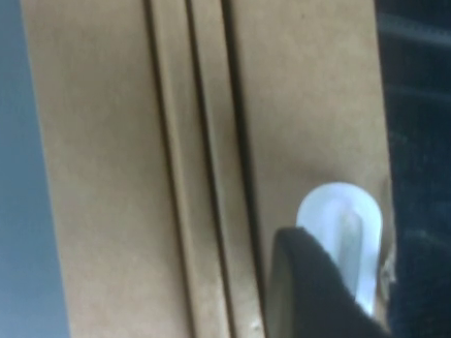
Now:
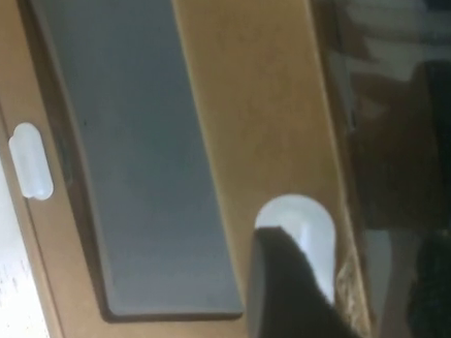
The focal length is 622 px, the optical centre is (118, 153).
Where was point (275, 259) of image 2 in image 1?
on the gripper
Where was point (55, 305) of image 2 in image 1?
out of view
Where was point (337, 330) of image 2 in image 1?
on the gripper
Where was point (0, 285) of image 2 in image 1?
out of view
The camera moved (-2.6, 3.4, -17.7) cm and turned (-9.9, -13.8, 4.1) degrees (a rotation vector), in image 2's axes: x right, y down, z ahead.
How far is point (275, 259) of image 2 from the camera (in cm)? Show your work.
Same point in image 1: it moves with the camera, so can't triangulate
Depth by eye ≈ 9.9 cm
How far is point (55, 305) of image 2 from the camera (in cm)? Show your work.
Same point in image 1: out of view, so can't triangulate
Depth by eye ≈ 34.3 cm
